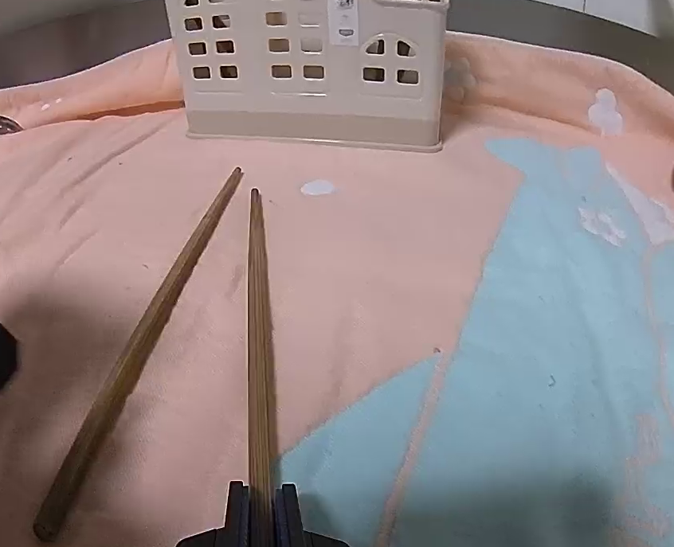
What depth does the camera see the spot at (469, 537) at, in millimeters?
about 116 mm
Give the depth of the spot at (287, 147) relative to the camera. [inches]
about 13.1 in
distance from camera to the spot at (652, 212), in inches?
about 11.5 in
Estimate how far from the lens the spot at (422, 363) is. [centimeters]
about 17.0 cm
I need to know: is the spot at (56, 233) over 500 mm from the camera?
nope
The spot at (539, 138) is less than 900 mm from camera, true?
yep
